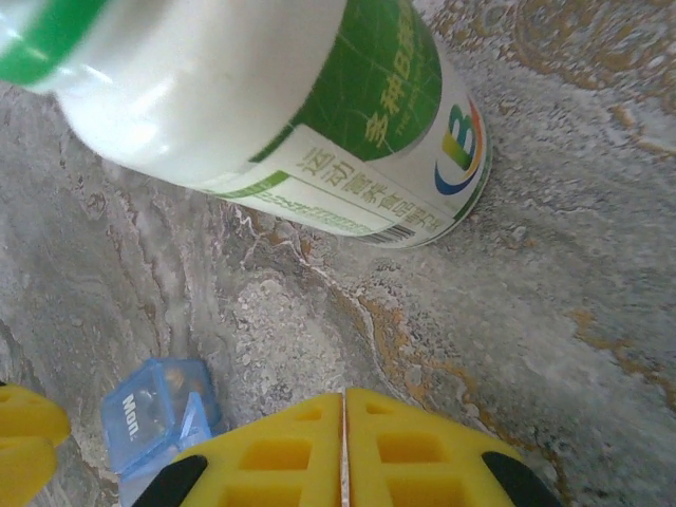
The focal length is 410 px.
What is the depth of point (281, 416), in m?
0.078
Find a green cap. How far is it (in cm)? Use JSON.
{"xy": [29, 58], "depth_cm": 4.2}
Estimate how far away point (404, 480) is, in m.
0.058
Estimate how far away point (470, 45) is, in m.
0.117
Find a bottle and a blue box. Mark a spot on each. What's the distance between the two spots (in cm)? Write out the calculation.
Bottle: pixel (322, 115), depth ≈ 5.7 cm
Blue box: pixel (144, 411), depth ≈ 14.1 cm
Difference in the image plane ≈ 9.8 cm
Depth difference = 14.1 − 5.7 = 8.4 cm
Distance = √(difference in the image plane² + depth difference²) = √(9.8² + 8.4²) = 12.9 cm
